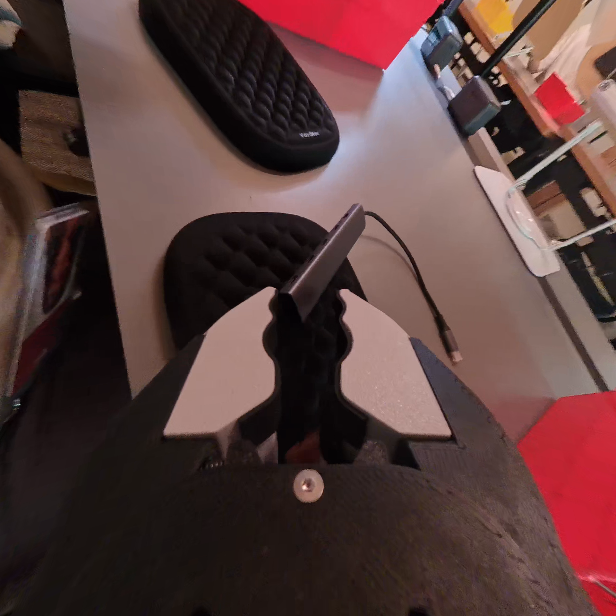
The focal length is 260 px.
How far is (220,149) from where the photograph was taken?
0.640 feet

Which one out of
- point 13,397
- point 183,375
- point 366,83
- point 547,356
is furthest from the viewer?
point 366,83

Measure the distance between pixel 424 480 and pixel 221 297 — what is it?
0.384 ft

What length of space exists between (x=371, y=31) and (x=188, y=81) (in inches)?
12.24

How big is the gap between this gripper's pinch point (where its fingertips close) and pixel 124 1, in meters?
0.27

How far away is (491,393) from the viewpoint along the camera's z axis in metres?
0.25

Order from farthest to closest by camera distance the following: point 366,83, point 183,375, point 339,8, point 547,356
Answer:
point 366,83 → point 547,356 → point 339,8 → point 183,375

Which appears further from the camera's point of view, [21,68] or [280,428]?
[21,68]

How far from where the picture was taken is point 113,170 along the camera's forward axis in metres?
0.15

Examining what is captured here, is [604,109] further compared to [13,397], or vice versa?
[604,109]

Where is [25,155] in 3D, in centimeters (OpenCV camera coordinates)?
(-87.9, -47.6, 80.5)

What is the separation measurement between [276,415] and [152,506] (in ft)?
0.11

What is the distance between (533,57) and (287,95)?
6.855ft

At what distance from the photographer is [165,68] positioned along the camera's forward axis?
0.643 ft

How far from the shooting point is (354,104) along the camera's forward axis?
0.33m

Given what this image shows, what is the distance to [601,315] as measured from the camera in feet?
4.84

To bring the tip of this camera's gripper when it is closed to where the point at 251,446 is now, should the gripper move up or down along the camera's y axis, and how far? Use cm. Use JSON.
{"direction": "down", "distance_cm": 4.0}

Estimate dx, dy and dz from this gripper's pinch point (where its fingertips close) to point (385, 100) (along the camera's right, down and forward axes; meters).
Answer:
(0.114, -0.297, 0.235)

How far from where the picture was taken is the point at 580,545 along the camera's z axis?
4.65 inches

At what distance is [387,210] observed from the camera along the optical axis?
279 mm

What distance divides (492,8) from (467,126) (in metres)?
1.99

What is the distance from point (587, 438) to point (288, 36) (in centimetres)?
49.7

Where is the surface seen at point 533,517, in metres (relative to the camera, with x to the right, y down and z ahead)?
(0.043, 0.040, 0.049)

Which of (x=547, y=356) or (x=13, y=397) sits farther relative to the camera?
(x=547, y=356)

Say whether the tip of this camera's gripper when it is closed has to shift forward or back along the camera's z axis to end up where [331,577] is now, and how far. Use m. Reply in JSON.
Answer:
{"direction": "back", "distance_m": 0.105}

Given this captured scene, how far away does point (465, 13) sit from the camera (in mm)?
1455

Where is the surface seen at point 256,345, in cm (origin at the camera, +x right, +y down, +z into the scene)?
(-1.8, 1.3, 8.9)
